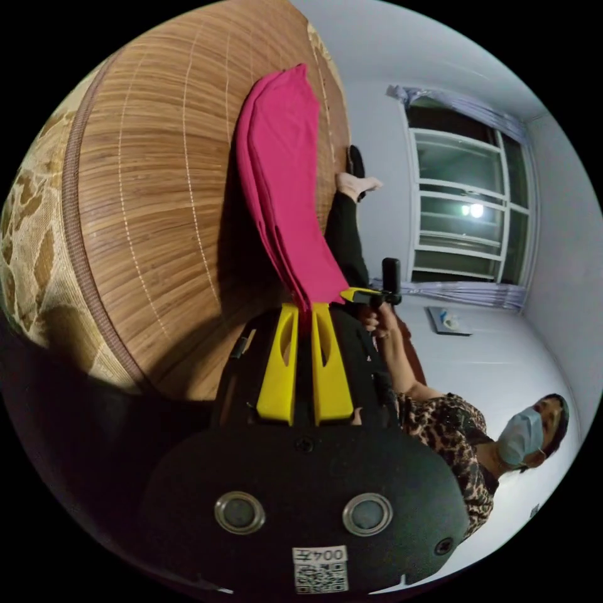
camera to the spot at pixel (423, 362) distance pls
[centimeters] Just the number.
143.8
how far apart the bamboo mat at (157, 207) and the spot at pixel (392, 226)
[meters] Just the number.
2.478
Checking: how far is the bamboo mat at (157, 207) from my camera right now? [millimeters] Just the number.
108
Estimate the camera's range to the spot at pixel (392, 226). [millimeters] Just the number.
1991
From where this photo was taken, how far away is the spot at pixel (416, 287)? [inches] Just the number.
85.9
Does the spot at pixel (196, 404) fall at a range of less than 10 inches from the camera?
Yes.
